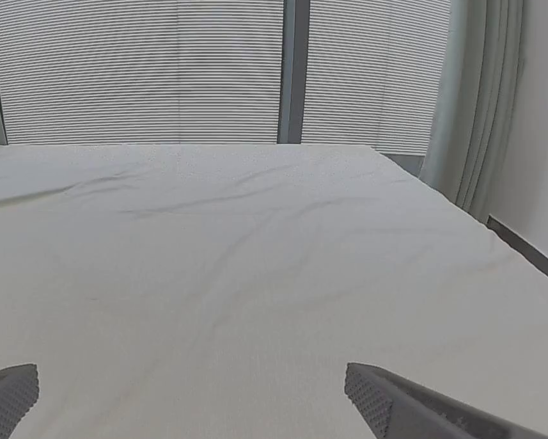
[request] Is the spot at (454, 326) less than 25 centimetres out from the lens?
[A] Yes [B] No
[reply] B
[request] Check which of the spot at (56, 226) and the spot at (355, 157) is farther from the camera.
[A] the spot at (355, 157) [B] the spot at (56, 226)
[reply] A
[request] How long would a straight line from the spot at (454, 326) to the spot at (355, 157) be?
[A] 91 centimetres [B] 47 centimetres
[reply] A
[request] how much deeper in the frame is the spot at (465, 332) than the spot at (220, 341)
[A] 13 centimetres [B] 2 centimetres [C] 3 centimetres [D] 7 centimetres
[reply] D
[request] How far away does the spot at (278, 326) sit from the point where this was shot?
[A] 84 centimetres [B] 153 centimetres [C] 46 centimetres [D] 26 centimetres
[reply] C
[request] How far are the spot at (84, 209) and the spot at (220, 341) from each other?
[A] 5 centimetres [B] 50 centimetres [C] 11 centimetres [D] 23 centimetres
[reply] B
